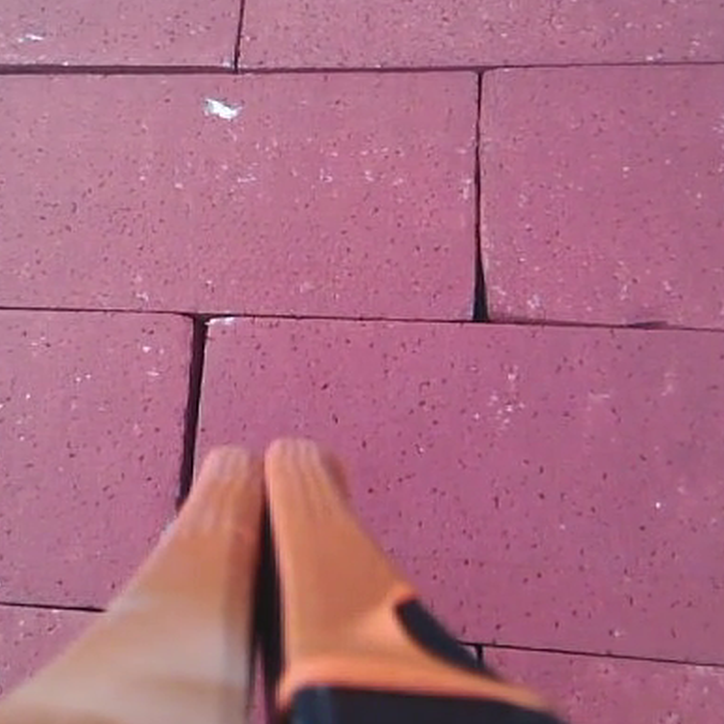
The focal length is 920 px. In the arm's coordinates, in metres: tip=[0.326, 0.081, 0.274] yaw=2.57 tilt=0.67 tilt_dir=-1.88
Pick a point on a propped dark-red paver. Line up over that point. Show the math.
Propped dark-red paver: at (582, 490)
Where the gripper would land: (390, 534)
Error right in the image ≈ 0.072 m
Error up in the image ≈ 0.017 m
Image right, in the arm's axes = (cos(yaw), sin(yaw)) = (cos(2.57), sin(2.57)) = (-0.841, 0.541)
Image up, in the arm's axes = (-sin(yaw), cos(yaw)) = (-0.541, -0.841)
Move = error right · image right + error up · image up = 0.072 · (-0.841, 0.541) + 0.017 · (-0.541, -0.841) = (-0.070, 0.025) m
New position = tip + move = (0.326, 0.081) + (-0.070, 0.025) = (0.256, 0.106) m
Length of the move = √((-0.070)² + 0.025²) = 0.074 m
Lined up before the move (within 0.02 m)? 0.074 ≥ 0.02, so no
